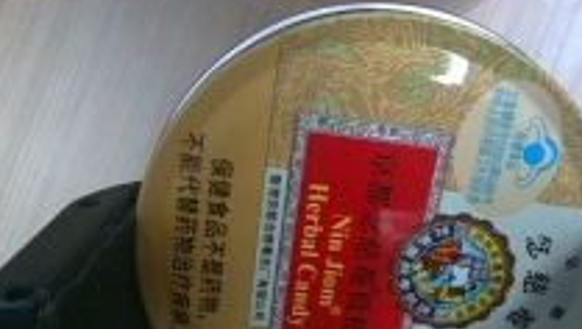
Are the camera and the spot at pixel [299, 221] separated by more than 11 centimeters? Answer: No
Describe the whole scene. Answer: A round gold tin with a red label, leafy decoration and Chinese writing fills most of the view, turned so its text runs sideways. A dark gripper part is at the lower left against the tin's edge. The background is a pale, wood-look surface.
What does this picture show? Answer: A round gold tin of Nin Jiom Herbal Candy sits in front of a light wood-look surface, with a dark gripper part at its left edge.
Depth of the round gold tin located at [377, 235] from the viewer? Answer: 8.4 centimeters
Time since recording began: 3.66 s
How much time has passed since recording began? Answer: 3.66 seconds
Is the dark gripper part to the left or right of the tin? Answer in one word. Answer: Left
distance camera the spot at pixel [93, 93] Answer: 25.9 centimeters
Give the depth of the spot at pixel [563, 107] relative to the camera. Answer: 8.1 centimeters
